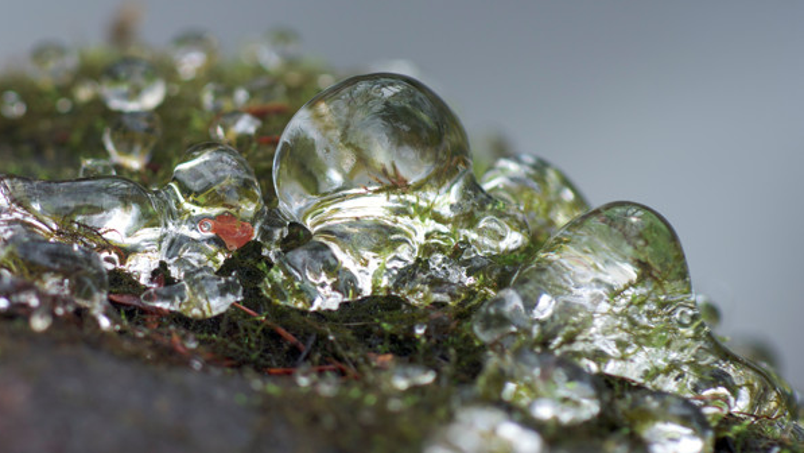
How far away does the small ice droplet at pixel (543, 387) sit from the point where this was shot (mm)? 96 mm
From the camera, how far is the frozen water bead at pixel (625, 313) (mm)? 111 mm
At what distance from the camera does the spot at (336, 263) appear (mm)? 115 mm
Give me the depth of the spot at (376, 215). Report lengths in mm. 119 mm
The spot at (361, 122) is less than 150 mm from camera, true? (yes/no) yes
So how far away from us is the spot at (621, 310) in this picture (mm)? 112 mm
